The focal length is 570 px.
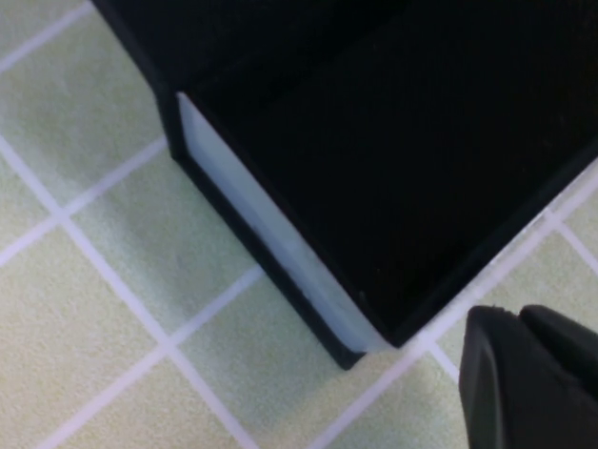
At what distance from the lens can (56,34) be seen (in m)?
0.149

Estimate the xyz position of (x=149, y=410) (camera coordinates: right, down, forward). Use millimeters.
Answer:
(-34, 42, 130)

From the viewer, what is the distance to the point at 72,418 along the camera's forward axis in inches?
5.05

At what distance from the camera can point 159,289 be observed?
0.137 metres

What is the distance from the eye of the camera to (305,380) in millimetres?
136

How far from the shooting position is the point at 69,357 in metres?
0.131

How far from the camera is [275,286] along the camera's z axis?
0.460 ft

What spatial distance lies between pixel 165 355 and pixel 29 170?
5.6cm

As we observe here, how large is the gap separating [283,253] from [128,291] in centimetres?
4.0

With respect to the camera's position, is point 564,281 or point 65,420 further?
point 564,281

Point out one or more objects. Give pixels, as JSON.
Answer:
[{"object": "case", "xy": [402, 137]}]

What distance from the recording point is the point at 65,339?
0.132 m

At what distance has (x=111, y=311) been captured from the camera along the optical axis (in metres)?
0.134

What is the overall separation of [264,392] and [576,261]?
87 millimetres

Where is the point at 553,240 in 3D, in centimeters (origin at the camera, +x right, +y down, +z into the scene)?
(6.6, 0.4, 15.2)
